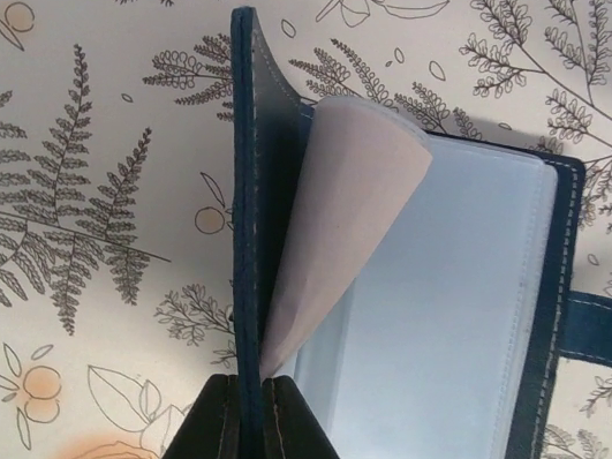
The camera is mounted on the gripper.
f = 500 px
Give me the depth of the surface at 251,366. about 0.080 metres
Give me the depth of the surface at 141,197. about 0.135 metres
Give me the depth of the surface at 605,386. about 0.193 metres
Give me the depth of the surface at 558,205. about 0.159 metres
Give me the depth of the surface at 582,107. about 0.172 metres
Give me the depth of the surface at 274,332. about 0.089 metres
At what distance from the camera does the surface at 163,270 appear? about 0.140 metres
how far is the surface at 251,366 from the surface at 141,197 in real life about 0.073 metres
